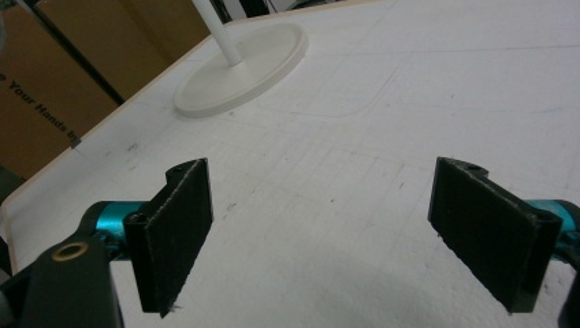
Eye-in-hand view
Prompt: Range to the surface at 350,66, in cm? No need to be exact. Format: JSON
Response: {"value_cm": 31}

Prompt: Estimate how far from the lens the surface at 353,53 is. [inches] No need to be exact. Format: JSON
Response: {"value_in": 13}

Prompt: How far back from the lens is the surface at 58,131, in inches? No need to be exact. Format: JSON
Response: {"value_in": 63}

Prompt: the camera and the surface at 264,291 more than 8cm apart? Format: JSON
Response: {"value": true}

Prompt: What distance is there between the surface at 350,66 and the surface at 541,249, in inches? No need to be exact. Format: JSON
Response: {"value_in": 11}

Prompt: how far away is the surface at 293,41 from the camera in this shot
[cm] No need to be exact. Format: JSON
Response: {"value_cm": 39}

